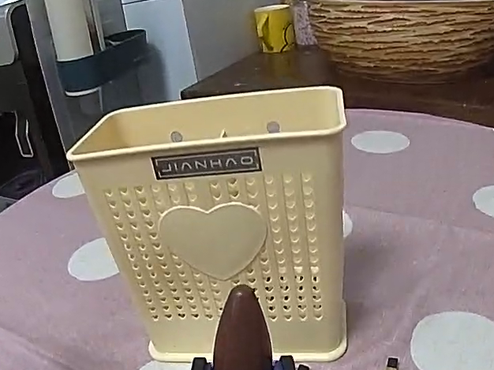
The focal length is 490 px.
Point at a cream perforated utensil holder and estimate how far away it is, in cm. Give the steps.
Pixel: (216, 193)
Edge pixels: (100, 224), (341, 223)
Size in the image = √((341 - 100)² + (224 - 223)²) = 241 px
Real size ≈ 12.9 cm
Depth = focal length × real size / size in the image = 490 × 12.9 / 241 = 26.2 cm
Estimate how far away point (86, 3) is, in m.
0.718
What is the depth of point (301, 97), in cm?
26.8
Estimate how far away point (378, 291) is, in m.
0.343
